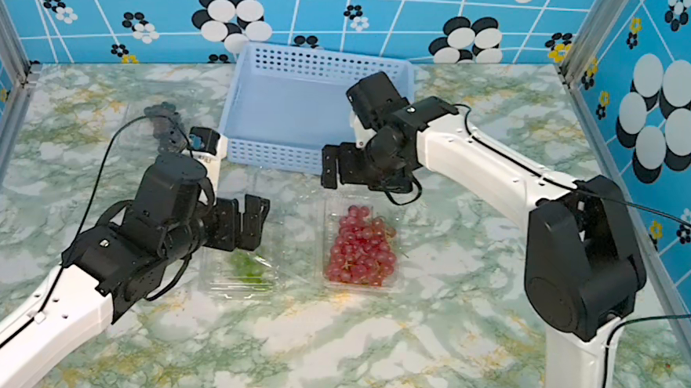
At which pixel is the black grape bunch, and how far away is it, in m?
(165, 123), 1.094 m
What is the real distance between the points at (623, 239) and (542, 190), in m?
0.082
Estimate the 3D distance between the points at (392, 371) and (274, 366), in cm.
17.3
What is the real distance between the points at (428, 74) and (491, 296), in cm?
49.3
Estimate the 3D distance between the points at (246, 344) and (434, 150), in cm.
42.8
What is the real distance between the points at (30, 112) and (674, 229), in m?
1.186
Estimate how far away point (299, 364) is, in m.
0.852
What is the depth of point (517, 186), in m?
0.566
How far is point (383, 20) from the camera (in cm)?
118.6
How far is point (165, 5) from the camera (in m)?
1.147
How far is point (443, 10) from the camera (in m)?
1.166
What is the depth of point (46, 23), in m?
1.187
